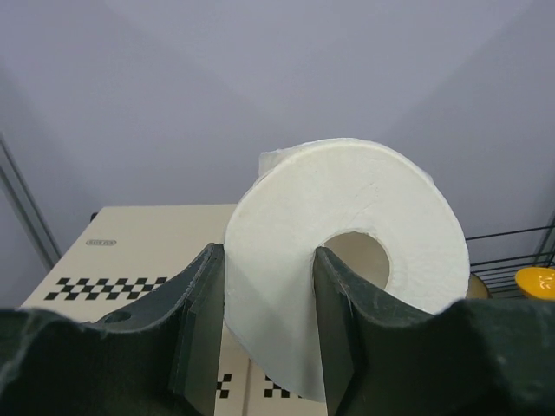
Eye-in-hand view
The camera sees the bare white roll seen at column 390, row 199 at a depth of 14.2 centimetres.
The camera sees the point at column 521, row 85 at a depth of 66.1 centimetres.
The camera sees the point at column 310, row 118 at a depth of 64.4 centimetres.
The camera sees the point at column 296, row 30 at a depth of 56.3 centimetres.
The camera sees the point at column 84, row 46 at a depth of 53.9 centimetres.
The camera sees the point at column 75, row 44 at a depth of 53.6 centimetres.
